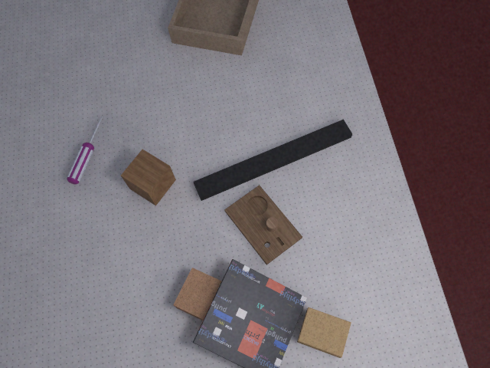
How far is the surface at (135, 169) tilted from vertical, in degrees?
90

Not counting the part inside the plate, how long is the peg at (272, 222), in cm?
2.0

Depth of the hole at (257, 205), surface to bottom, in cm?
0.6

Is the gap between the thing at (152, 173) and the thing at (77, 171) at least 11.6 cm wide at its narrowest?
No.

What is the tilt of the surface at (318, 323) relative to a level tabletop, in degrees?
0

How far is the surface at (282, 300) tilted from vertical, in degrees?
72

